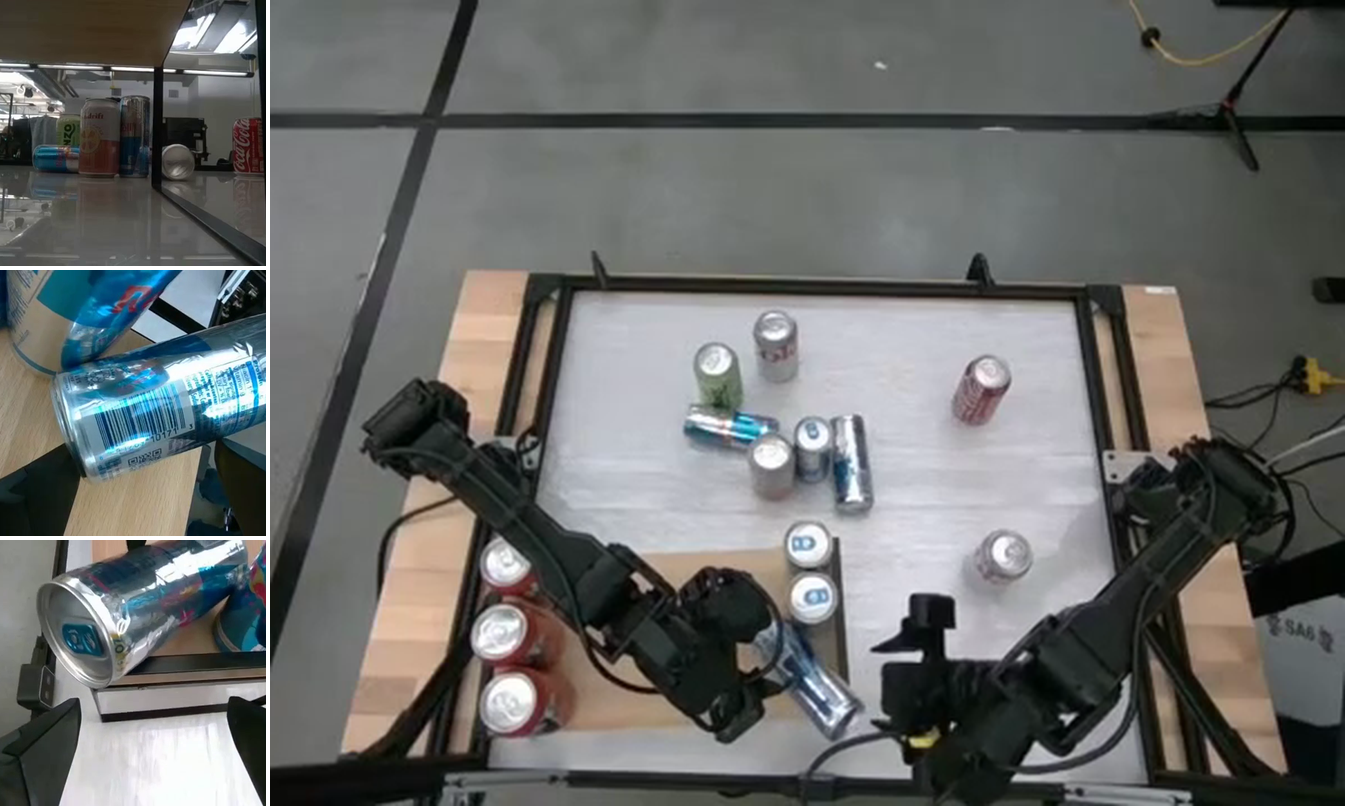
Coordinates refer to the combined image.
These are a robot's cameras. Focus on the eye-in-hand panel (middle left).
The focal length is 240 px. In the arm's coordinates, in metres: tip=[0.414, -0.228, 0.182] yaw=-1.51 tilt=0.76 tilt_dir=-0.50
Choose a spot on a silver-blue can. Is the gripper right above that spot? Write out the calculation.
Silver-blue can: at (197, 396)
Spot straight below the gripper: (146, 446)
Offset right in the image ≈ 0.003 m
Offset up in the image ≈ 0.015 m
Image right, in the arm's axes = (cos(yaw), sin(yaw)) = (cos(-1.51), sin(-1.51)) = (0.061, -0.998)
Image up, in the arm's axes = (-sin(yaw), cos(yaw)) = (0.998, 0.061)
Move = offset right * image right + offset up * image up = 0.003 * (0.061, -0.998) + 0.015 * (0.998, 0.061) = (0.015, -0.002) m
Goal = tip + move = (0.414, -0.228) + (0.015, -0.002) = (0.429, -0.230) m
Length of the move = sqrt(0.015^2 + (-0.002)^2) = 0.015 m
Lined up (within 0.02 m)? 0.015 < 0.02, so yes
